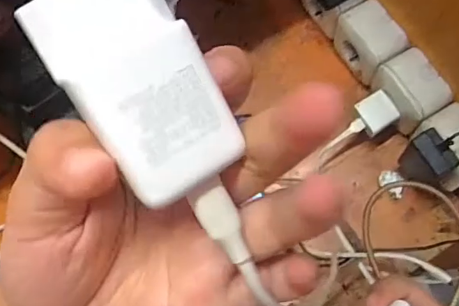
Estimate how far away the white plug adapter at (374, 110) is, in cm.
55.8
